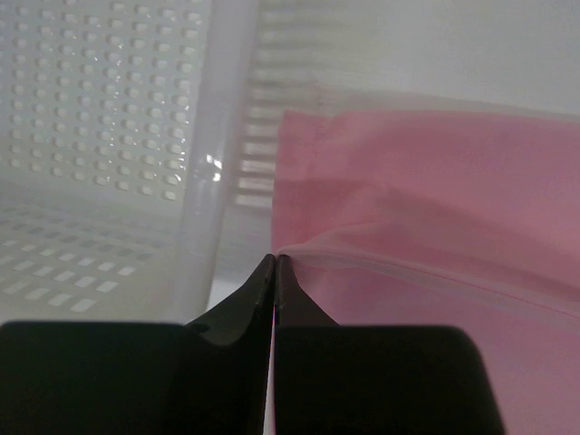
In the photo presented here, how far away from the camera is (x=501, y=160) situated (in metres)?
0.191

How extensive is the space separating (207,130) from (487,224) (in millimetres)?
170

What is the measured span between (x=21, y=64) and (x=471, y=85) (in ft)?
0.893

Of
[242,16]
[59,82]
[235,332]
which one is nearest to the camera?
[235,332]

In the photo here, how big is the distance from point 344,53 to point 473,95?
0.074 metres

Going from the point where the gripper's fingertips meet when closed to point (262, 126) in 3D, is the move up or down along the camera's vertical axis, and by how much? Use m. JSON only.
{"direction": "up", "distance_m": 0.072}

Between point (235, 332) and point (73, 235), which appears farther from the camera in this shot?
point (73, 235)

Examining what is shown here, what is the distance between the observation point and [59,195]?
232mm

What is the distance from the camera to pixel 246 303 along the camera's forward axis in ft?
0.305

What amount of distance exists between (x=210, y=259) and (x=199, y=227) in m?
0.021

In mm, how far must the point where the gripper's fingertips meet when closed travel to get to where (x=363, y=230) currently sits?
84

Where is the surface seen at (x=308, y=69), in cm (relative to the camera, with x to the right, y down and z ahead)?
(1.0, -8.6, 20.1)

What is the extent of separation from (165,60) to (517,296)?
25.3cm

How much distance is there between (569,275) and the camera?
203 millimetres

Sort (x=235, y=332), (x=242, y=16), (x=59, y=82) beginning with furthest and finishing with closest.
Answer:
1. (x=59, y=82)
2. (x=242, y=16)
3. (x=235, y=332)

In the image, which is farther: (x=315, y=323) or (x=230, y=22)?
(x=230, y=22)

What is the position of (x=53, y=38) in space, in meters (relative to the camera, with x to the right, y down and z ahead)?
(-0.147, -0.113, 0.219)

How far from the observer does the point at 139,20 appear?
0.209 metres

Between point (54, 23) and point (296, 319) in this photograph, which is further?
point (54, 23)

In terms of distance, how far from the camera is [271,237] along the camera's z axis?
8.42 inches

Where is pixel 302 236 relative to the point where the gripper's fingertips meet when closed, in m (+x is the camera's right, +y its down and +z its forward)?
(0.013, -0.008, 0.064)

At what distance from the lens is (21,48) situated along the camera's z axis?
223 millimetres

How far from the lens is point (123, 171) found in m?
0.224

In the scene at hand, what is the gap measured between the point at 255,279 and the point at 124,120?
0.530ft

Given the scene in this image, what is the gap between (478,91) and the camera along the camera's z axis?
190 millimetres

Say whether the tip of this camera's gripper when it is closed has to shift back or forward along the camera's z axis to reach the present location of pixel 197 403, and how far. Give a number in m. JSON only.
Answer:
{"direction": "back", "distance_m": 0.110}

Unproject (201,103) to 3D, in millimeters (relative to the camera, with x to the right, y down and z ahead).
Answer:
(-52, -69, 210)
